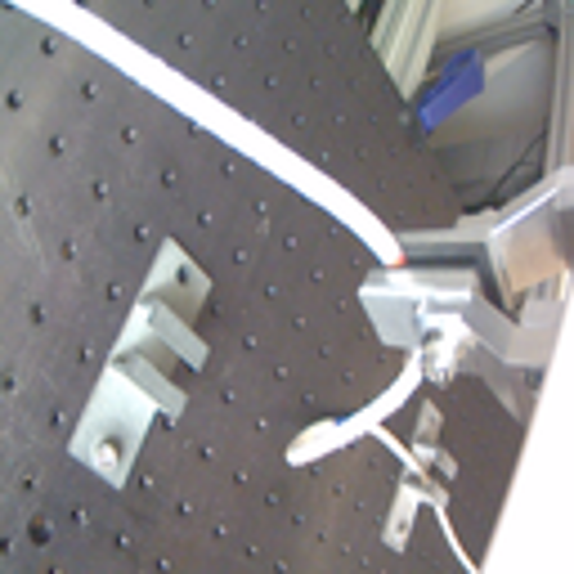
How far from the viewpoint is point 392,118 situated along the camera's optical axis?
13.23 inches

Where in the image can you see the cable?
[257, 145]

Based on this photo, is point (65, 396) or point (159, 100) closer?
point (65, 396)

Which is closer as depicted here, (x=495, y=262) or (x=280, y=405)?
(x=495, y=262)

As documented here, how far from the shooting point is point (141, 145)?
0.216 metres

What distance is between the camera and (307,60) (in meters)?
0.283

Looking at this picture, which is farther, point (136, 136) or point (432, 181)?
point (432, 181)

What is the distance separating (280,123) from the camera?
10.61 inches

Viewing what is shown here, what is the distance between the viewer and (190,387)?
23.4cm

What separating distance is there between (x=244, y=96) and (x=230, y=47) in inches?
0.87

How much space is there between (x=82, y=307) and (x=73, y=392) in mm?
29

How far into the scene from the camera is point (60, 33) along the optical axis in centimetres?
19.0

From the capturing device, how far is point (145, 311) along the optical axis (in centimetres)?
21.4

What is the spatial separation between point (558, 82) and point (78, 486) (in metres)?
0.781

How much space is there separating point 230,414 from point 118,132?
0.122 m

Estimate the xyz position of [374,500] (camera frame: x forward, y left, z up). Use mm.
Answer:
(325, -64, -112)

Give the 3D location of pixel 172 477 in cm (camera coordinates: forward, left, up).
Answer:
(22.7, 5.6, -7.0)

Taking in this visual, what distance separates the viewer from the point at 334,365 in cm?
29.7
